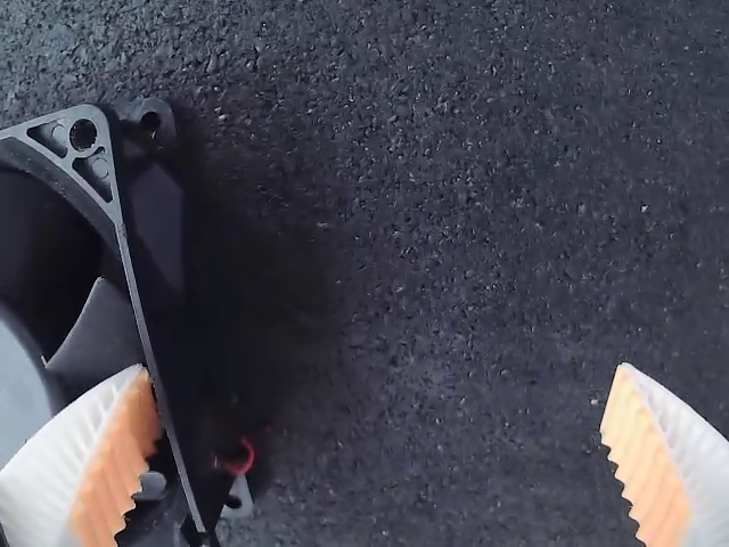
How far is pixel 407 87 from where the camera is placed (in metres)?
0.109

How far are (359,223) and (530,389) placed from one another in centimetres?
4.9

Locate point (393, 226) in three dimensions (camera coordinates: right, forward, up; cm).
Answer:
(0.4, 11.7, 1.1)

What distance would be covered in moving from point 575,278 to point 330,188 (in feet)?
0.166

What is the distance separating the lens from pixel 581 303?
0.393ft

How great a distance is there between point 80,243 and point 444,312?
0.071m

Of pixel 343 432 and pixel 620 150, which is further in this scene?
pixel 343 432

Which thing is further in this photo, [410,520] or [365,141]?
[410,520]

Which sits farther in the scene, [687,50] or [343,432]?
[343,432]

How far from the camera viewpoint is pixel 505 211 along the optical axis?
0.377 ft

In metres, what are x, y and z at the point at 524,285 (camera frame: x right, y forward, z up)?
(0.029, 0.119, 0.000)

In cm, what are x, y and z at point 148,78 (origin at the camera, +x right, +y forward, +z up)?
(-4.4, 10.9, 4.1)

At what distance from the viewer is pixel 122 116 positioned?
0.111 meters

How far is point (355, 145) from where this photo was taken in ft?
0.368

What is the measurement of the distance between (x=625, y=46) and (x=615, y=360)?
0.065m

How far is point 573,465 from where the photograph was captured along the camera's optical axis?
0.131m

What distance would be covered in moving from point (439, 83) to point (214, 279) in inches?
2.25

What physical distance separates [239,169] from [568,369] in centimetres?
7.7

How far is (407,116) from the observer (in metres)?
0.110

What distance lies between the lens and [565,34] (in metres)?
0.104

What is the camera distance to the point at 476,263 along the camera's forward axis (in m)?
0.118
